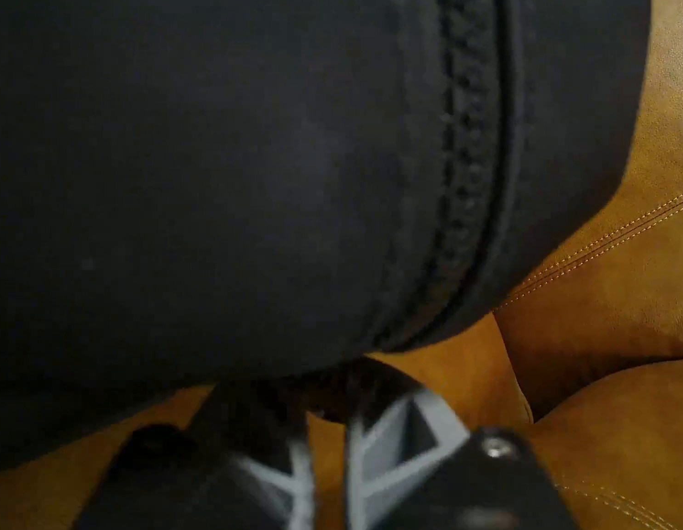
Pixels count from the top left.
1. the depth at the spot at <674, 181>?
~37.9cm.
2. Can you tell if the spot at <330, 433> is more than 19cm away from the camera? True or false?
True.
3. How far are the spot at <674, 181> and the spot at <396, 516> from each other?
~44.6cm.
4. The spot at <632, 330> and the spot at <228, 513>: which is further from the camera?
The spot at <632, 330>.
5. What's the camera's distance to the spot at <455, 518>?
~6.4cm.
